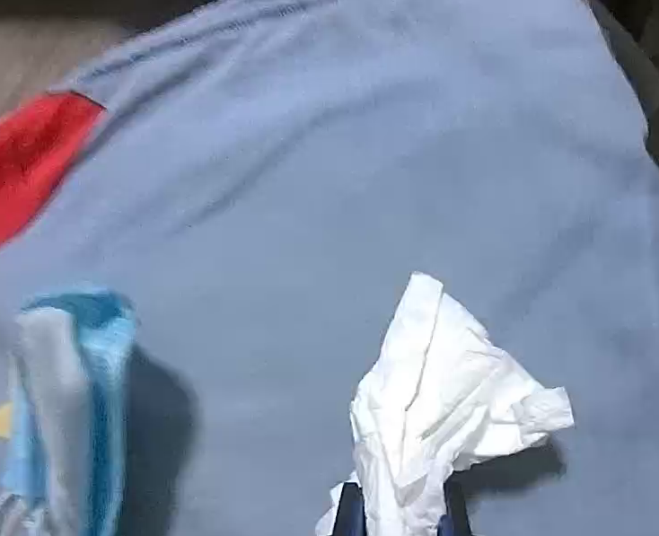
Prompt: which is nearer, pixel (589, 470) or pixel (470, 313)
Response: pixel (589, 470)

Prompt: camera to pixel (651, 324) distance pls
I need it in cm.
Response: 11.9

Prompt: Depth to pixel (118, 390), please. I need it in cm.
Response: 12.0

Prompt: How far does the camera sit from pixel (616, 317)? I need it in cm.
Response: 12.3

